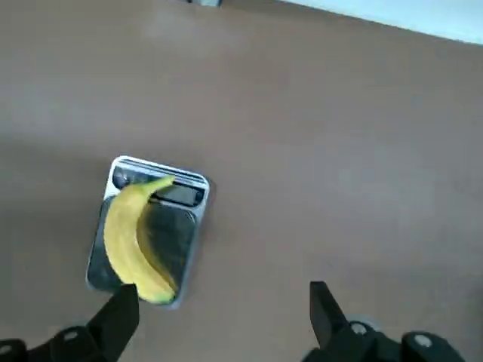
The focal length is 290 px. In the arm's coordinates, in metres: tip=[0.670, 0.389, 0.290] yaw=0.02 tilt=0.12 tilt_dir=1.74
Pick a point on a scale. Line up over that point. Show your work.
Scale: pixel (176, 207)
Going straight down, the gripper lands at: (241, 219)
Error right in the picture: about -0.090 m
Error up in the picture: about 0.021 m
Picture right, in the arm's axes = (cos(yaw), sin(yaw)) = (cos(0.02), sin(0.02)) = (1.000, 0.020)
Picture up, in the arm's axes = (-sin(yaw), cos(yaw)) = (-0.020, 1.000)
Move = error right * picture right + error up * picture up = -0.090 * (1.000, 0.020) + 0.021 * (-0.020, 1.000) = (-0.090, 0.019) m
New position = tip + move = (0.670, 0.389) + (-0.090, 0.019) = (0.580, 0.408) m
Distance to move = sqrt((-0.090)^2 + 0.019^2) = 0.092 m
Already lined up (within 0.02 m)? 0.092 >= 0.02, so no
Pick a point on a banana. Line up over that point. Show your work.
Banana: pixel (134, 267)
Going straight down, the gripper lands at: (241, 219)
Error right in the picture: about -0.138 m
Error up in the picture: about -0.053 m
Picture right, in the arm's axes = (cos(yaw), sin(yaw)) = (cos(0.02), sin(0.02)) = (1.000, 0.020)
Picture up, in the arm's axes = (-sin(yaw), cos(yaw)) = (-0.020, 1.000)
Move = error right * picture right + error up * picture up = -0.138 * (1.000, 0.020) + (-0.053) * (-0.020, 1.000) = (-0.137, -0.056) m
New position = tip + move = (0.670, 0.389) + (-0.137, -0.056) = (0.533, 0.333) m
Distance to move = sqrt((-0.137)^2 + (-0.056)^2) = 0.148 m
Already lined up (within 0.02 m)? 0.148 >= 0.02, so no
